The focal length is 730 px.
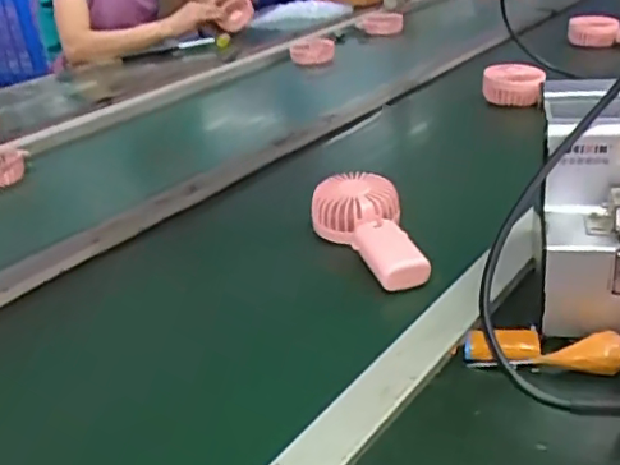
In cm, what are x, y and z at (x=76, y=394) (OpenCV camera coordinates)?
(-24.2, 16.7, 75.7)

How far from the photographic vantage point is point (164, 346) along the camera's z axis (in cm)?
80.9

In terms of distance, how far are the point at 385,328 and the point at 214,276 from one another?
0.679 ft

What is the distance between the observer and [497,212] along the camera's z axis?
1.380 metres

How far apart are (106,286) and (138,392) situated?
0.396 feet

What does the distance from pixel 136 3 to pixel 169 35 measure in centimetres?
32.2

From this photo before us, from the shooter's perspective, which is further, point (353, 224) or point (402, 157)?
point (402, 157)

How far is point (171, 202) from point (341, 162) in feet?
1.959

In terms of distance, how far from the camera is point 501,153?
4.011 ft

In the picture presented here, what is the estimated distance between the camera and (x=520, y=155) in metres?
1.226

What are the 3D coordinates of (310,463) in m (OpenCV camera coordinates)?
(0.000, 0.142, 0.448)

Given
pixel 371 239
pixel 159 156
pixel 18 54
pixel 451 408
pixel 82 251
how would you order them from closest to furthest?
pixel 451 408
pixel 371 239
pixel 82 251
pixel 159 156
pixel 18 54

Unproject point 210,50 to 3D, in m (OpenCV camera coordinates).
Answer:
(-0.210, -0.384, 1.537)

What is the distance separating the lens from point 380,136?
49.17 inches

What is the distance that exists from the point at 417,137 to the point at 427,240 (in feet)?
0.982

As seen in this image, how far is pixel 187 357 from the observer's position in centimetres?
81.9

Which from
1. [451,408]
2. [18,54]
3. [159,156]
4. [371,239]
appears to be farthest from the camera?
[18,54]

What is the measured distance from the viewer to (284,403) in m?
0.844

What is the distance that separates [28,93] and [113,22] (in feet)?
1.627

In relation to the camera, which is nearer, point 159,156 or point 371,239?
point 371,239

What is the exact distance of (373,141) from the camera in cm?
126.4

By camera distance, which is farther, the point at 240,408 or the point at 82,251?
the point at 240,408

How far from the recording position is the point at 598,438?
1.430ft
